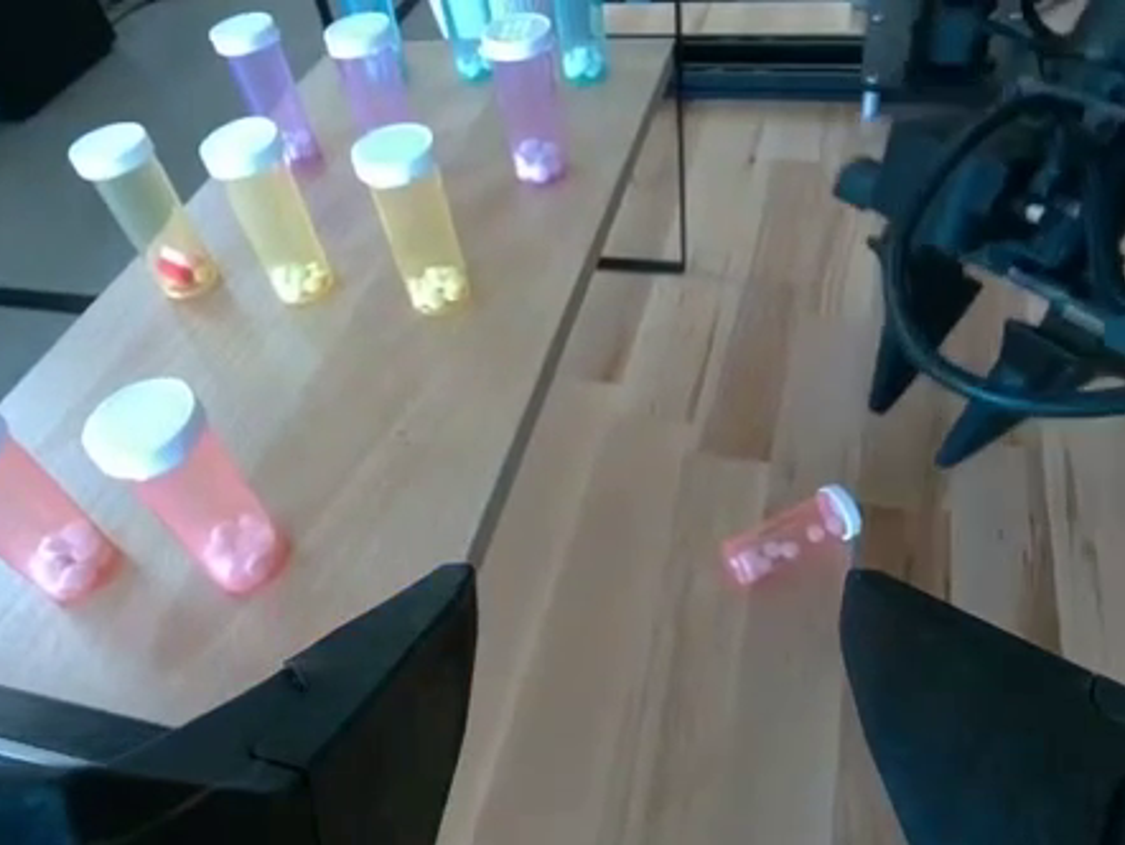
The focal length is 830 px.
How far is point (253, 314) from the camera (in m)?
0.317
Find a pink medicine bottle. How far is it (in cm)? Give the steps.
Pixel: (813, 525)
Edge pixels: (726, 569), (856, 504)
Span in pixels = sqrt((856 - 726)^2 + (569 - 504)^2) = 145 px
Actual span ≈ 6.9 cm
Depth = focal length * actual span / span in pixels = 830 * 6.9 / 145 = 39.5 cm
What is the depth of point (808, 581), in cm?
38.4
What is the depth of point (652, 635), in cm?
37.6
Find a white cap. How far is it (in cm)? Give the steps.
Pixel: (146, 423)
Edge pixels: (94, 464), (194, 398)
Span in pixels = sqrt((194 - 94)^2 + (464 - 398)^2) = 120 px
Actual span ≈ 2.6 cm
Depth = focal length * actual span / span in pixels = 830 * 2.6 / 120 = 18.0 cm
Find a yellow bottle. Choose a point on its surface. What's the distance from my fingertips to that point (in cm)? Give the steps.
Where the fingertips would meet: pixel (677, 609), depth ≈ 11.0 cm
Yellow bottle: pixel (395, 164), depth ≈ 25.8 cm
Ahead = object depth - fingertip depth = 25.8 - 11.0 = 14.8 cm
Right of the fingertips ≈ -7.4 cm
Down from the fingertips ≈ -11.3 cm
Straight-line distance = sqrt(ahead^2 + right^2 + down^2) = sqrt(14.8^2 + (-7.4)^2 + (-11.3)^2) = 20.0 cm
